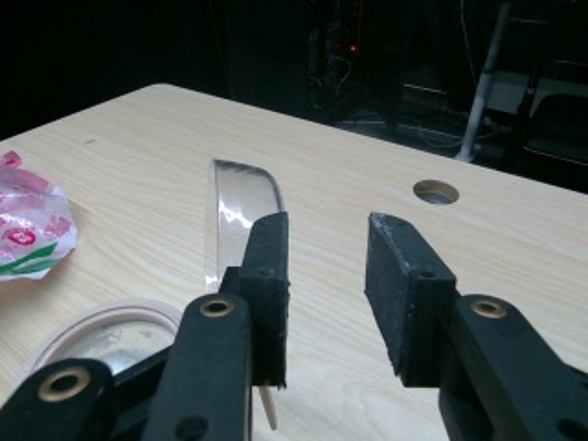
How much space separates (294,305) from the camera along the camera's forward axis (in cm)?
31.8

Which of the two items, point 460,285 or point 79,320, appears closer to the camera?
point 79,320

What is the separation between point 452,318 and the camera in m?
0.07

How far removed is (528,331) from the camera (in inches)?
2.49

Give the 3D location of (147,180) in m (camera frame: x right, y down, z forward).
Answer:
(-0.172, -0.046, 0.469)

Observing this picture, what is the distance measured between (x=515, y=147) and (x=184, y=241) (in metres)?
0.97

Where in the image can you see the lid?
[239,208]

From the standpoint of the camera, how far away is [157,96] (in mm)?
682

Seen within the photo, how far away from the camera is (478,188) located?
44.9 cm

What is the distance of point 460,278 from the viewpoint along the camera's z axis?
1.118ft

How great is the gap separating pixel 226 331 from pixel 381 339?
0.25 m

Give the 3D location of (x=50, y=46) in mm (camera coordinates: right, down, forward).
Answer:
(-720, -513, 1170)

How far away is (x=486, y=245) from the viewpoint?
0.37 metres

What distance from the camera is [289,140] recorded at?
0.55 metres

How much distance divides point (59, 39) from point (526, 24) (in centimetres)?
150.4

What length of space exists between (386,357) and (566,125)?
40.09 inches

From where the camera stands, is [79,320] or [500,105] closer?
[79,320]

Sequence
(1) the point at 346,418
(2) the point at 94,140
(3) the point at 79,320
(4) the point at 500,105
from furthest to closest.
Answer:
1. (4) the point at 500,105
2. (2) the point at 94,140
3. (1) the point at 346,418
4. (3) the point at 79,320
